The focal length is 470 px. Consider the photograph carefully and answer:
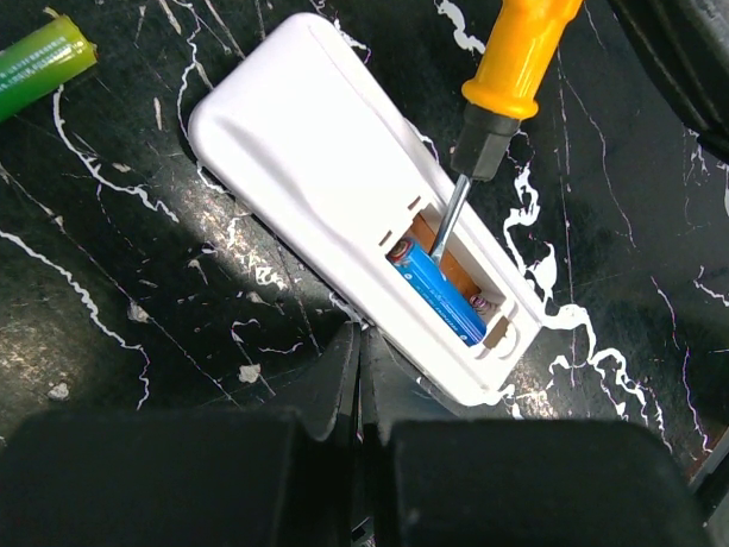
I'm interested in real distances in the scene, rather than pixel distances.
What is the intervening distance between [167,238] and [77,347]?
0.035m

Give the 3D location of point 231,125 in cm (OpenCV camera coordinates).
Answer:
(-3.3, -3.7, 11.5)

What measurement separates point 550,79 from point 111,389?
18.0 centimetres

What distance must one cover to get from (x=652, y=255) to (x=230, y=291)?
201 mm

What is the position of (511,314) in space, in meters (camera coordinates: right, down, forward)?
(0.051, 0.014, 0.161)

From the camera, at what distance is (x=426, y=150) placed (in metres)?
0.137

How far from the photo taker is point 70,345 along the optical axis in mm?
116

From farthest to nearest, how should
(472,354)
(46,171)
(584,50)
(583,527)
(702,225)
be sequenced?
(702,225), (584,50), (472,354), (46,171), (583,527)

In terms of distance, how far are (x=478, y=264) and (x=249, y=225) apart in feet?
0.241

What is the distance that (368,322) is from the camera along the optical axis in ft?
0.503

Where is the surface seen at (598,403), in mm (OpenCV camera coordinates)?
(114, 63, 224)

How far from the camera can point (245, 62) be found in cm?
11.8

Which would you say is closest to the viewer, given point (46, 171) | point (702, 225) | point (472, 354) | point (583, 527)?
point (583, 527)

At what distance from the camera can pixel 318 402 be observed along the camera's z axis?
0.267ft

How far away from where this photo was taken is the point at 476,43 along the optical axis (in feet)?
0.513

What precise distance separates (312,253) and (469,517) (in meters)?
0.105

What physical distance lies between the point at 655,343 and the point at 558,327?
0.256 feet

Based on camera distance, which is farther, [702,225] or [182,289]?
[702,225]

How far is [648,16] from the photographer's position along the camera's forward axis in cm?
9.9

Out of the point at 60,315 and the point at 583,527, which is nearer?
the point at 583,527

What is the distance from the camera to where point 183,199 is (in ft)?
0.403

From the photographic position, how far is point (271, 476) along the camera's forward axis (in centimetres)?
3.2

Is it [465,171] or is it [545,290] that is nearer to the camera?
[465,171]
